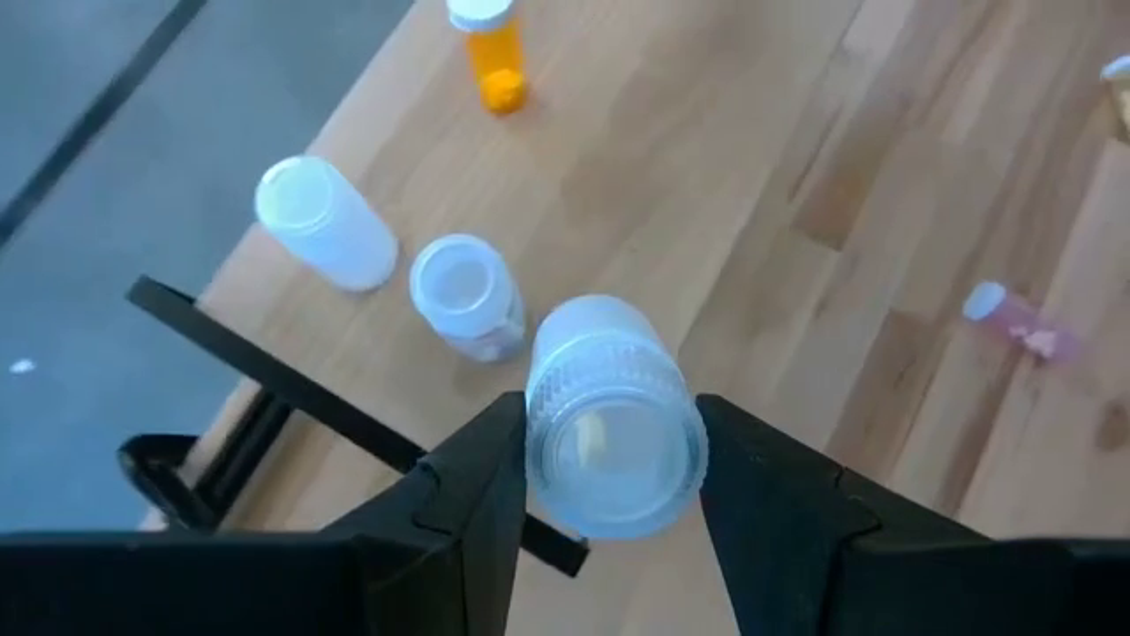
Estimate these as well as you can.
Give your best guess for how wide the white bottle near (315, 214) is. (Unit: centimetres)

3.3 cm

Which sits closer to the camera, the yellow bottle near (491, 59) or the pink bottle near (998, 310), in this frame?

the yellow bottle

What is the length of the white bottle near (315, 214) at its widest or tallest, whichever is longer in centimetres?

6.3 cm

